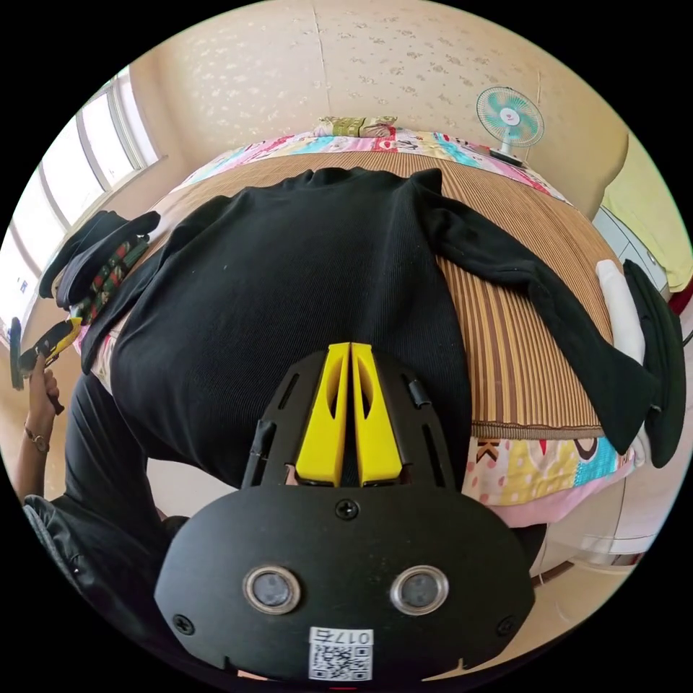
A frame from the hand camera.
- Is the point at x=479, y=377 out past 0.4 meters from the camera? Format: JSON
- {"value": false}
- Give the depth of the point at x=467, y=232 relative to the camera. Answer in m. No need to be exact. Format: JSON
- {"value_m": 0.26}
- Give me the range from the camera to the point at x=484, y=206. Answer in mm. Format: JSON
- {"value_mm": 345}
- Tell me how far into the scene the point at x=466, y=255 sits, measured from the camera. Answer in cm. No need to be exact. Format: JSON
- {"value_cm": 24}
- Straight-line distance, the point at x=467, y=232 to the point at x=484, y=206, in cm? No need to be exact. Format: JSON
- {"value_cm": 23}
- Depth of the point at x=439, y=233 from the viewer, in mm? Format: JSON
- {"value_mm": 254}
